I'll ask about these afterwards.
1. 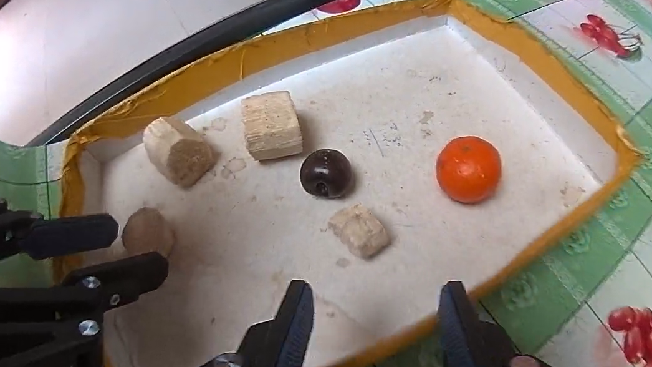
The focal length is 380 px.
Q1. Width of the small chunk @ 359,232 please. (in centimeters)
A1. 2.0 cm

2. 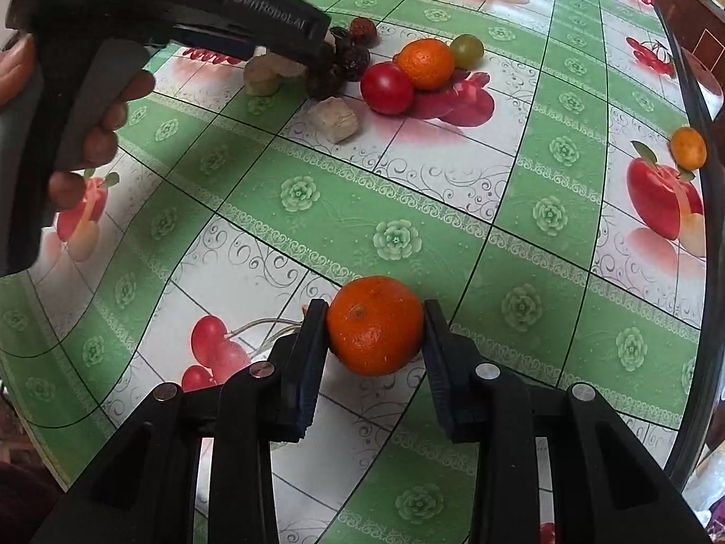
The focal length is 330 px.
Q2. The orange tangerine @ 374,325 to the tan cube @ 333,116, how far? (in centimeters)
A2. 11.3 cm

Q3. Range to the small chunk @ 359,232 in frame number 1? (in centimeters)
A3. 17.3 cm

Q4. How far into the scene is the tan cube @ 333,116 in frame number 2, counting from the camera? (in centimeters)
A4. 16.4 cm

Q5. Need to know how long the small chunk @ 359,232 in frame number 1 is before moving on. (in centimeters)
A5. 2.8 cm

